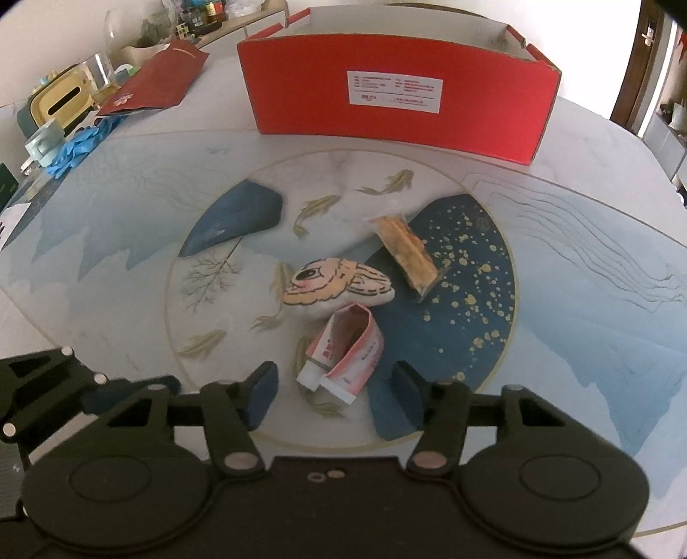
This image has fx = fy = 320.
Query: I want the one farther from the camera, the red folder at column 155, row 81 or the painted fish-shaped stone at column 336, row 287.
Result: the red folder
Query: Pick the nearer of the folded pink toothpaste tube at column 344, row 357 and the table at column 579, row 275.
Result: the folded pink toothpaste tube
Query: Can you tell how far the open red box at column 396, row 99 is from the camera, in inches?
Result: about 9.0 inches
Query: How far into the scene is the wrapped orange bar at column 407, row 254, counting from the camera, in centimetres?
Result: about 18.4 centimetres
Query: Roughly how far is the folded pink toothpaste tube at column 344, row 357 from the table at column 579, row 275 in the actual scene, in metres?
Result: about 0.183 metres
